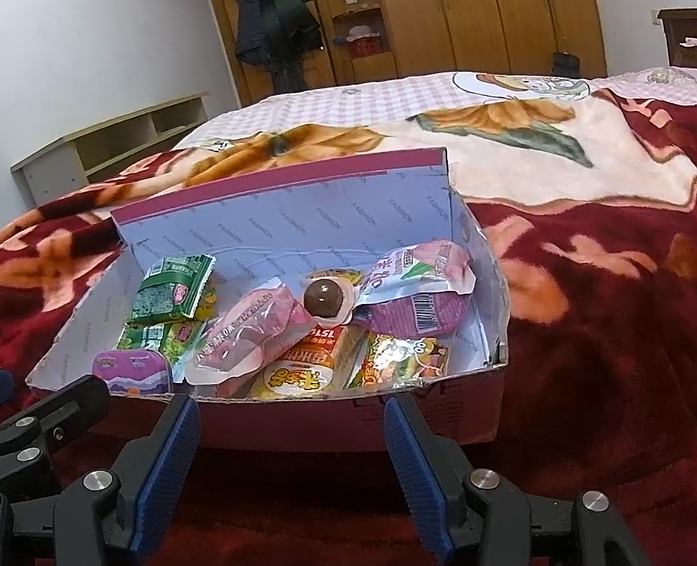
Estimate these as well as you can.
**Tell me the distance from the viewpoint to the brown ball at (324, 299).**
23.7 cm or so.

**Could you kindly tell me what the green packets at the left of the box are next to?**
The green packets are next to a pink and clear wrapped package.

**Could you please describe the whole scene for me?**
An open cardboard box holding colourful packaged snacks sits on a bed with a dark red floral blanket. Two black gripper fingers with blue pads reach in from the bottom of the view. Wooden cabinets and a low shelf stand in the background.

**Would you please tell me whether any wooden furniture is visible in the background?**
Yes, there is.

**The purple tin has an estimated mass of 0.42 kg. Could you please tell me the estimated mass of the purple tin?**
The estimated mass of the purple tin is 0.42 kg.

